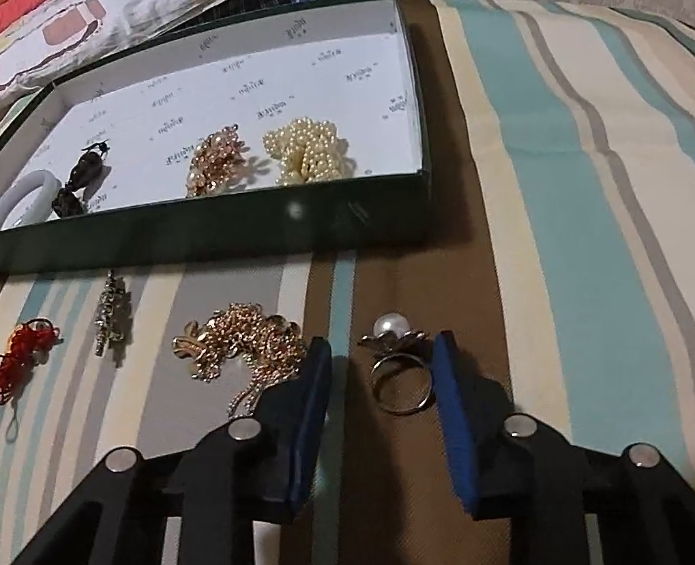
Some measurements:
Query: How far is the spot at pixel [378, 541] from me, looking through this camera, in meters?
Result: ~0.099 m
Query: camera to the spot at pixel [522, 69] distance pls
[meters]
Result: ~0.219 m
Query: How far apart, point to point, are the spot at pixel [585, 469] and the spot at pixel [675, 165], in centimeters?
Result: ~17.9 cm
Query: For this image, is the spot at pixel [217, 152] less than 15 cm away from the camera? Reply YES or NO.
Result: NO
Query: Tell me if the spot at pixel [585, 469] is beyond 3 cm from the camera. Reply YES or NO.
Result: YES
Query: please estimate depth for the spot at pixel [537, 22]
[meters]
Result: ~0.245 m
